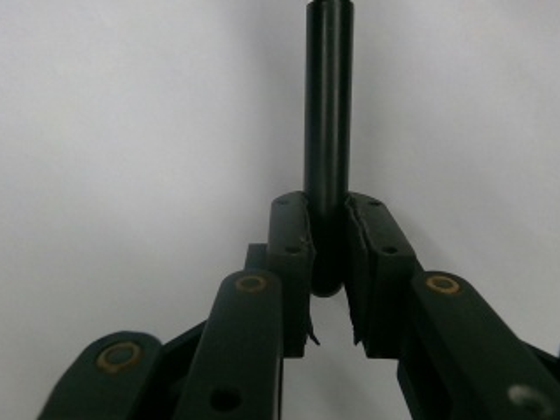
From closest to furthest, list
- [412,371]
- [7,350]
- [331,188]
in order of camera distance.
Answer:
[412,371]
[331,188]
[7,350]

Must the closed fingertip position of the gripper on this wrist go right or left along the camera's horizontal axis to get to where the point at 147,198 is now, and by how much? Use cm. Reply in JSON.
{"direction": "left", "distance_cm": 5.5}

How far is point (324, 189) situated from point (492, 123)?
76 millimetres

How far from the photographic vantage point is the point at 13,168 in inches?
4.91

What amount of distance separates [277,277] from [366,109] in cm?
7.7

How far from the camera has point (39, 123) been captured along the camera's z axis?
125 millimetres

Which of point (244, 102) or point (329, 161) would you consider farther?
point (244, 102)

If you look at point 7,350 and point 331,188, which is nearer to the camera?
point 331,188

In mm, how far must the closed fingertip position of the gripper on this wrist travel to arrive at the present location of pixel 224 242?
33

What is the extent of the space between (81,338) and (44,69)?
88mm

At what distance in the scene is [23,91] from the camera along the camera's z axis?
0.12 meters

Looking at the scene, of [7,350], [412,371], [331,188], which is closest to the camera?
[412,371]

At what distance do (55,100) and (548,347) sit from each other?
0.18 metres

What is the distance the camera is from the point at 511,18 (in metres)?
0.13

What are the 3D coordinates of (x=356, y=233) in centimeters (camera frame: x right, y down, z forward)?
(1.7, 0.5, 8.4)

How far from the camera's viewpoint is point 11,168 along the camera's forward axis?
125mm

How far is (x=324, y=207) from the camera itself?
9.2 cm

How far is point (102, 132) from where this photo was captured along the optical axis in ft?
0.41

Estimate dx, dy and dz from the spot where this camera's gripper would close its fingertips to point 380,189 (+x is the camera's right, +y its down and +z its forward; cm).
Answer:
(2.1, -1.5, 1.4)

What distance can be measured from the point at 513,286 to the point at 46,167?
161mm

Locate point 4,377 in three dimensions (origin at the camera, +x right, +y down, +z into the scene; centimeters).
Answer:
(-8.9, 5.4, 12.4)

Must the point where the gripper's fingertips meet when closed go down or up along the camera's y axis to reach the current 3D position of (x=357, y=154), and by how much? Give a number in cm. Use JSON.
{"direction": "up", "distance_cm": 2.7}

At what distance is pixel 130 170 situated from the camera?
0.12 meters

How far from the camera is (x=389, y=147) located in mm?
126

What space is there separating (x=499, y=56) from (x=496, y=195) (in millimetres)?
47

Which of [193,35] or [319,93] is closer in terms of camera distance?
[319,93]

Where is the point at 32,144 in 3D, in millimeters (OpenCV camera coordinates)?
(-80, -21, 125)
